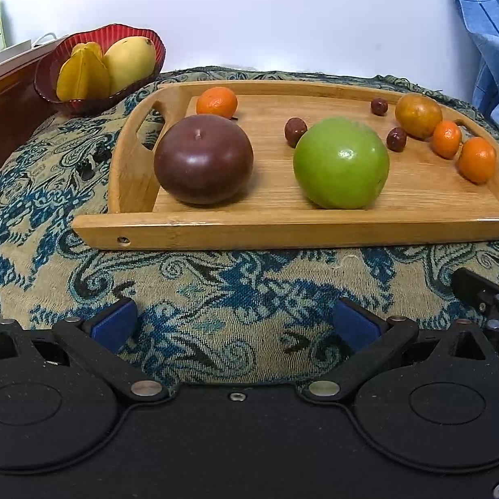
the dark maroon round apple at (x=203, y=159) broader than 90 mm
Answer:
No.
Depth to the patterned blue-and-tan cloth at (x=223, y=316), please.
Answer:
About 153 mm.
